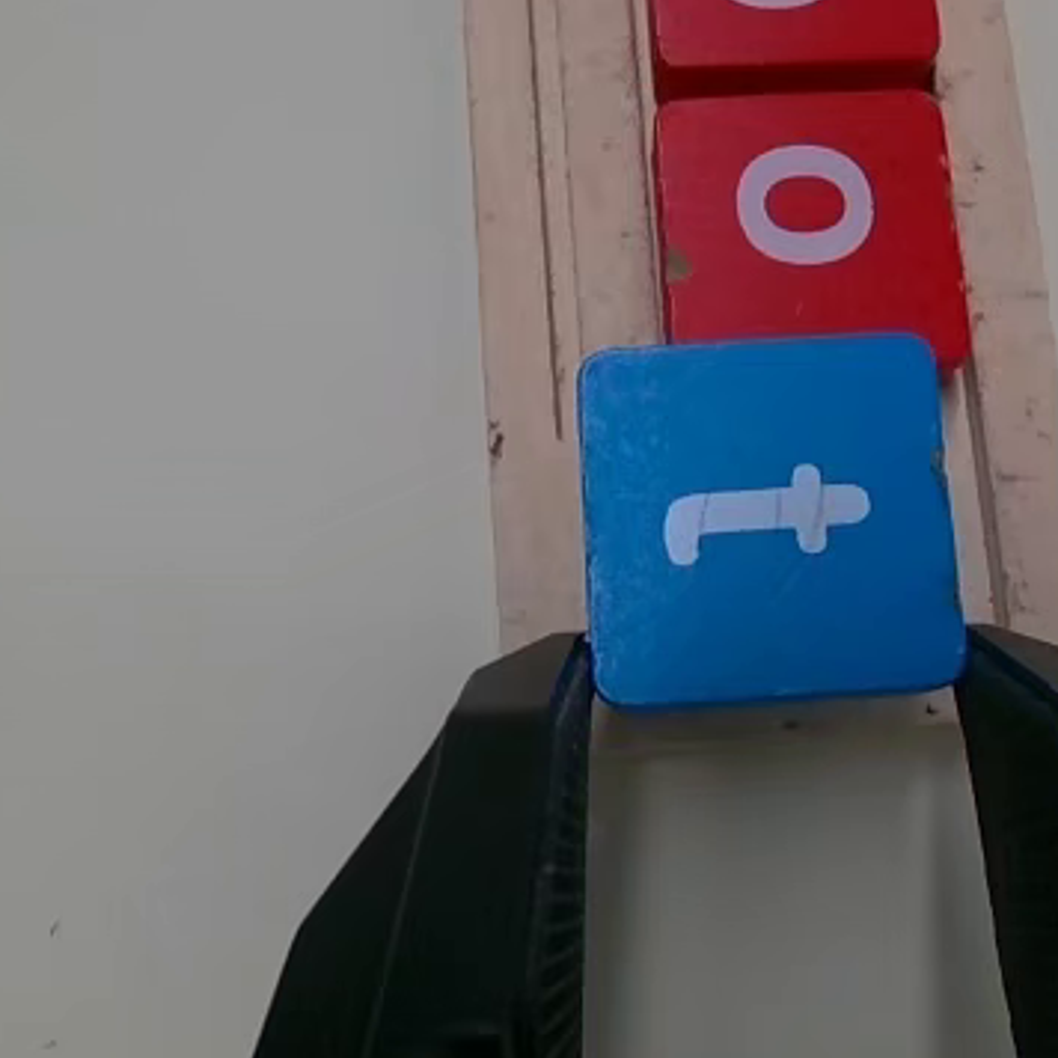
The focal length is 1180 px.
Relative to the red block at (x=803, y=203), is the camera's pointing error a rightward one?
no

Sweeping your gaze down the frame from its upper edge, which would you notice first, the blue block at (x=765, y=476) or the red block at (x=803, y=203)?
the red block

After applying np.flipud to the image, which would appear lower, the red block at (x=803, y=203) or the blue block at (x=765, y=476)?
the red block

